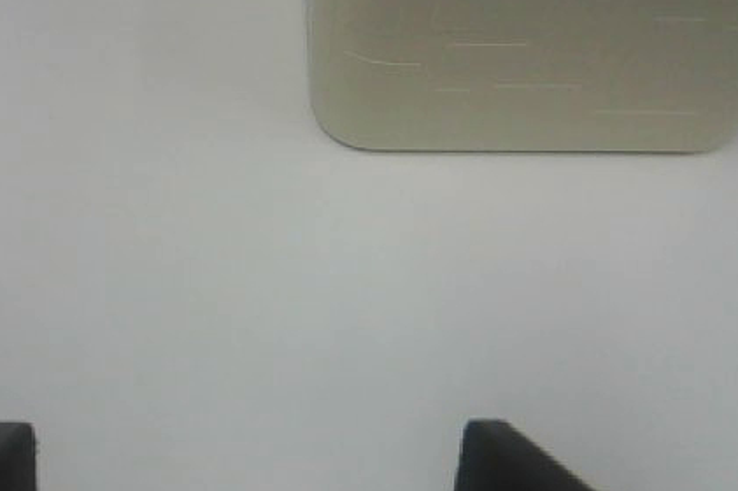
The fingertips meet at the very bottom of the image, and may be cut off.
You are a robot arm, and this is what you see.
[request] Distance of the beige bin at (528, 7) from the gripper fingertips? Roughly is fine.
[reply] Around 27 centimetres to the beige bin.
